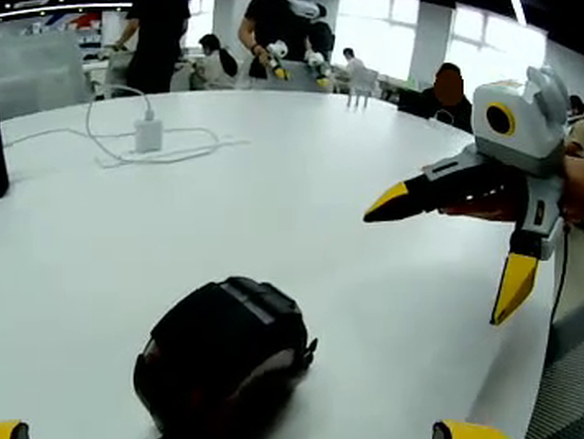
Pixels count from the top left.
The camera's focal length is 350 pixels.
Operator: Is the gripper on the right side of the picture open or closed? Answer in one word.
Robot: Open
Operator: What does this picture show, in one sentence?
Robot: It shows a white table in a busy, bright room, with a dark object and a white charger on it and a yellow-tipped gripper reaching in from the right.
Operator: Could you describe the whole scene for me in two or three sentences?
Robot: A large white table fills most of the view, with a dark rounded object with a strap-like band near the front and a white charger with a cable farther back. On the right is a grey and white gripper with yellow-tipped black fingers. People and chairs are in the background of a bright room with large windows.
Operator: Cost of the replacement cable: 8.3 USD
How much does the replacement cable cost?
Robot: 8.3 USD
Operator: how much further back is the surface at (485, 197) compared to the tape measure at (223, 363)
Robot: Estimated 5.5 inches.
